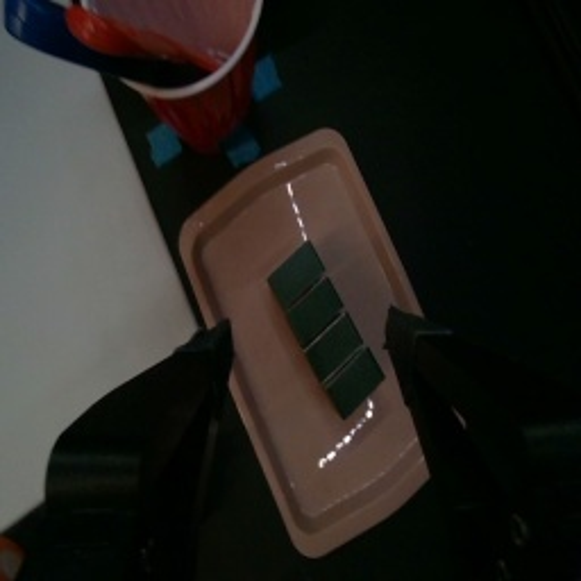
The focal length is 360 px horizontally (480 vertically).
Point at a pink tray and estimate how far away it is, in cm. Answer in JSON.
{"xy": [332, 480], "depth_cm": 27.1}
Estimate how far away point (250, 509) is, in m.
0.267
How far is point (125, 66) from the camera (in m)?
0.174
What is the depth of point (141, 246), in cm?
29.0
